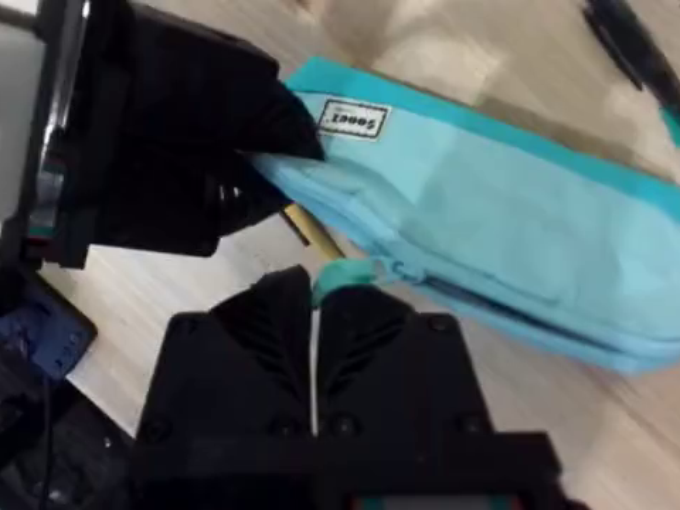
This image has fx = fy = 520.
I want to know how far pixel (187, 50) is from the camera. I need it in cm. About 16.8 centimetres from the camera.
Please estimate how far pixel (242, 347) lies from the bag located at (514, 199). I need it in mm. Looks like 135 millimetres.
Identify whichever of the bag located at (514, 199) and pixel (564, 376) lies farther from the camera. Pixel (564, 376) is further away.
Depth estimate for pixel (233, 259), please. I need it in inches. Depth: 13.8 inches.
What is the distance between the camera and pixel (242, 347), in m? It's about 0.157 metres away.
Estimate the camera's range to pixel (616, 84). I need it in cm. I'd say 26.0 centimetres.
